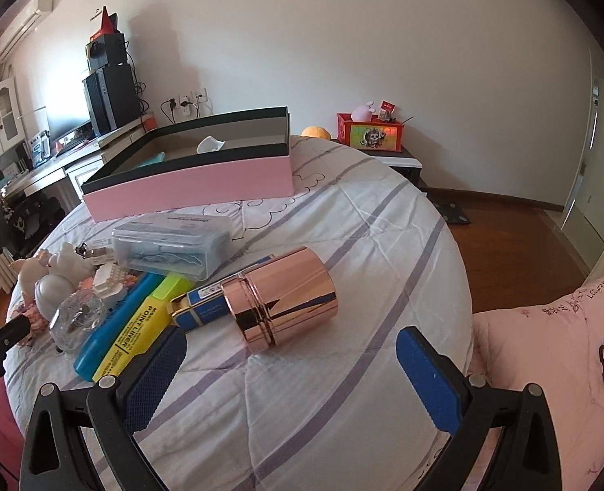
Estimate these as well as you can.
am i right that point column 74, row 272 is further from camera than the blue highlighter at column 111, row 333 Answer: Yes
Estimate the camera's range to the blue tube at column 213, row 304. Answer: About 14.8 centimetres
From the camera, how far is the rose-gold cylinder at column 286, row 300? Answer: About 12.1 centimetres
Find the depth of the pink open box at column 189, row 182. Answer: About 24.7 centimetres
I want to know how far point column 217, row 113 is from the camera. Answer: About 125.7 centimetres
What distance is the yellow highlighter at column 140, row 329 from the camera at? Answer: About 13.1 centimetres
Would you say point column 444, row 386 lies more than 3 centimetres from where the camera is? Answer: Yes
